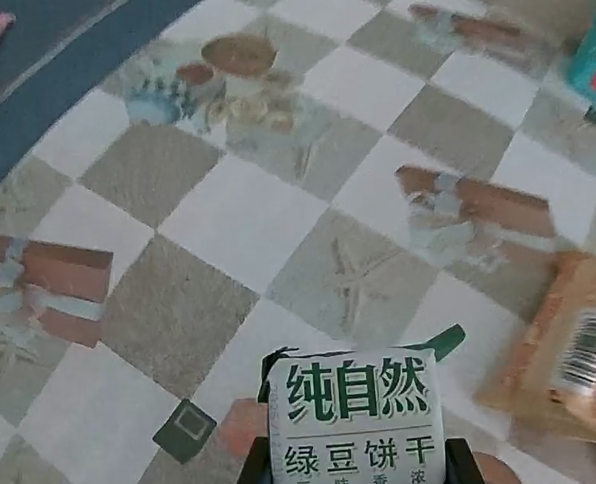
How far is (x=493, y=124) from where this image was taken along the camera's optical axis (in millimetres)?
292

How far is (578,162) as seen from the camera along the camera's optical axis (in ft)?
0.92

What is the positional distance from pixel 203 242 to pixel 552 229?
7.61 inches

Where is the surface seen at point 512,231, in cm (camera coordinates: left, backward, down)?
(-11.7, -25.2, -0.9)

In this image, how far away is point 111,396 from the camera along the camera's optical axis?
0.21 metres

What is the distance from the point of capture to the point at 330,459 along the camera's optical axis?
3.82 inches

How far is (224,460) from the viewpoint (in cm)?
19.3

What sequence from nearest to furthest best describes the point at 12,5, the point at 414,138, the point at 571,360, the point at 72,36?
the point at 571,360
the point at 414,138
the point at 72,36
the point at 12,5

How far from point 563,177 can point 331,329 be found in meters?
0.18

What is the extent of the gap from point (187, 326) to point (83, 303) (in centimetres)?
5.7

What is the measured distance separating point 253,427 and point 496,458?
112 mm

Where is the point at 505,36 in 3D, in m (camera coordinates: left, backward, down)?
(-0.157, -0.343, -0.171)

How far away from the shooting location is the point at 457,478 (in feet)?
0.29

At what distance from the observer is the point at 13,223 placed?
251 millimetres

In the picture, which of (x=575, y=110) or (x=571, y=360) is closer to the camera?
(x=571, y=360)

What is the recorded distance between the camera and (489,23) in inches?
13.75

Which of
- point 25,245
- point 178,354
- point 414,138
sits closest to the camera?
point 178,354

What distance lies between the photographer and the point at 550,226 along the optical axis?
0.837 feet

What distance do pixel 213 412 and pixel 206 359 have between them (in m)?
0.02

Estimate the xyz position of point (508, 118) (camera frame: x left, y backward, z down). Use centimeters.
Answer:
(-13.5, -29.6, -8.6)

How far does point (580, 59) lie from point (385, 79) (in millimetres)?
150

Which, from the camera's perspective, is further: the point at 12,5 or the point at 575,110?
the point at 12,5

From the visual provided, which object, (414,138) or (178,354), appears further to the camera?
(414,138)
